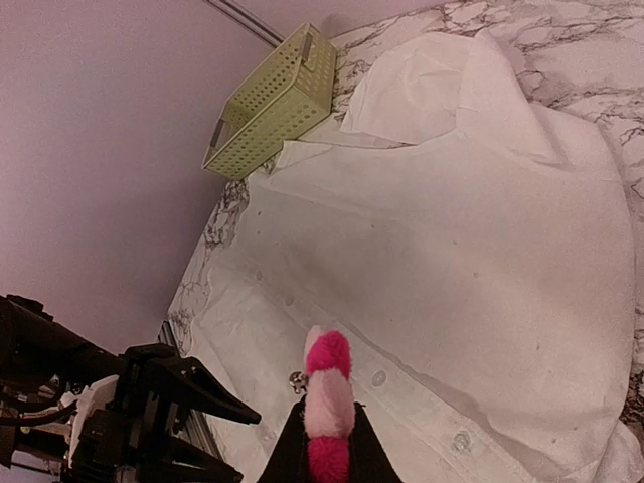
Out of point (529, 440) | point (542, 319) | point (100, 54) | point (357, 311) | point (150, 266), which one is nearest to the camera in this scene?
point (529, 440)

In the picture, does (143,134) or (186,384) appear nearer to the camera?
(186,384)

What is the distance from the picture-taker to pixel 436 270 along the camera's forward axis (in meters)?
0.261

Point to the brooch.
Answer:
[298, 381]

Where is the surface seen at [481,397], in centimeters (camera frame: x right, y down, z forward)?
(9.9, 9.9, 18.5)

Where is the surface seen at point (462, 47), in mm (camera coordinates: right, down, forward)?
(144, -200, 299)

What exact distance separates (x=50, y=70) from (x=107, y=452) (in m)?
0.729

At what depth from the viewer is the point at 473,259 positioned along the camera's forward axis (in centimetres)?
24.0

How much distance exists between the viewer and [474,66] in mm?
242

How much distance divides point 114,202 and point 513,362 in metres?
0.751

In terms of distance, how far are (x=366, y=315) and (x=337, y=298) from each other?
0.046 metres

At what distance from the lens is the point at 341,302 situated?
327 mm

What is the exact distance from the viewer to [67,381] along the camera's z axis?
0.648 feet

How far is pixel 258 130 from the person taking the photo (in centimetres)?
52.9

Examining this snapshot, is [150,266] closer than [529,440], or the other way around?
[529,440]

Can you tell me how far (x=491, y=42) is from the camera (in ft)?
0.767

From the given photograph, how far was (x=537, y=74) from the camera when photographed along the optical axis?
0.821ft

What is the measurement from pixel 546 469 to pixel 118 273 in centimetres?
81.2
